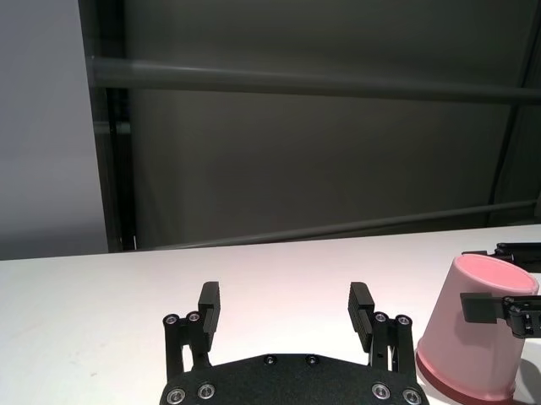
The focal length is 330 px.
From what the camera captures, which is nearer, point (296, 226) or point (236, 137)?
point (236, 137)

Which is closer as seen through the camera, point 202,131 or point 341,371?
point 341,371

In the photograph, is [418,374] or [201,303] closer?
[201,303]

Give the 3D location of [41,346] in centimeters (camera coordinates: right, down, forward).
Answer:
(-18.1, 11.6, 26.3)

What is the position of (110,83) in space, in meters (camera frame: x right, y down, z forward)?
(-0.255, -0.193, 0.532)

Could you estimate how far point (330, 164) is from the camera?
98.2cm

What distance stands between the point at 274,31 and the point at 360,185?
518 mm

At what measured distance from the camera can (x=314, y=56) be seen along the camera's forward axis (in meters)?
0.864

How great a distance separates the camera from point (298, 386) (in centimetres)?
9.8

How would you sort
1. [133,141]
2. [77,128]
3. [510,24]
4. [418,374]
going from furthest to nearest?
[510,24]
[133,141]
[77,128]
[418,374]

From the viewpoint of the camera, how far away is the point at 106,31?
74.4 centimetres

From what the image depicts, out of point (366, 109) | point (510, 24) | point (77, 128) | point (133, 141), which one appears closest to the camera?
point (77, 128)

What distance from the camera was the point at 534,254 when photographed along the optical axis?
0.811ft

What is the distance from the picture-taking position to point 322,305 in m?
0.335

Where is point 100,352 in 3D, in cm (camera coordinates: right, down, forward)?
(-13.3, 12.0, 26.1)

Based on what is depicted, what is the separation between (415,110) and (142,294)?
993 mm

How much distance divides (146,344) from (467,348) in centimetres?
24.1

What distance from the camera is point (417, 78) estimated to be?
100.8cm

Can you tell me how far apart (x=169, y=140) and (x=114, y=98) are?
0.153 meters

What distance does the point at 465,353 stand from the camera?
0.736 ft

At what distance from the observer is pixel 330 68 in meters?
0.891

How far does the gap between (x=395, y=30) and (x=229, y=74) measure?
0.593 m

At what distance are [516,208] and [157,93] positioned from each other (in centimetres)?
119.1
